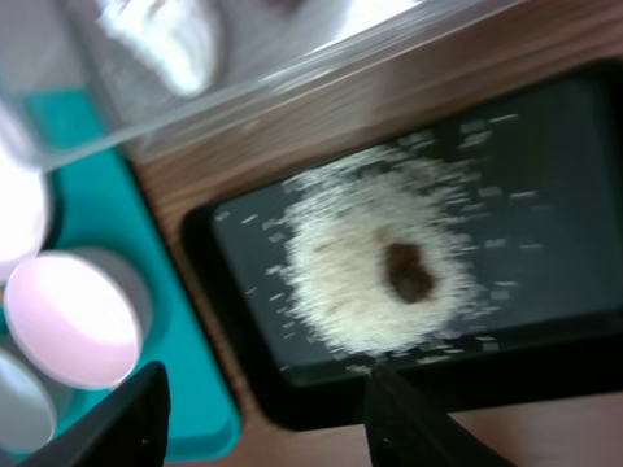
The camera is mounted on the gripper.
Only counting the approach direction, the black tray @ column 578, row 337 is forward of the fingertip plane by 6 inches.
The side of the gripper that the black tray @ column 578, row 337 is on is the right.
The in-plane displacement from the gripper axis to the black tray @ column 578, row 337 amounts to 8 inches to the right and 4 inches down.
